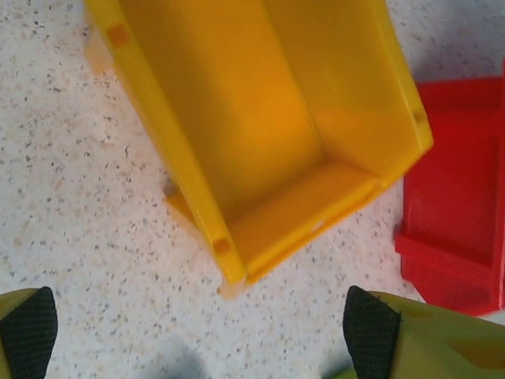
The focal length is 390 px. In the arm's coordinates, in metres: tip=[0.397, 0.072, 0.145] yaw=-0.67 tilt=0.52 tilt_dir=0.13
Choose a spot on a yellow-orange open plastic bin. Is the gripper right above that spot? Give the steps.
Yellow-orange open plastic bin: at (176, 136)
Spot straight below the gripper: (112, 203)
Gap right in the image ≈ 0.012 m
Gap up in the image ≈ 0.039 m
Image right, in the arm's axes = (cos(yaw), sin(yaw)) = (cos(-0.67), sin(-0.67)) = (0.784, -0.621)
Image up, in the arm's axes = (-sin(yaw), cos(yaw)) = (0.621, 0.784)
Move = gap right · image right + gap up · image up = 0.012 · (0.784, -0.621) + 0.039 · (0.621, 0.784) = (0.034, 0.023) m
New position = tip + move = (0.397, 0.072) + (0.034, 0.023) = (0.431, 0.095) m
Length of the move = √(0.034² + 0.023²) = 0.041 m
Lined up (within 0.02 m)? 0.041 ≥ 0.02, so no
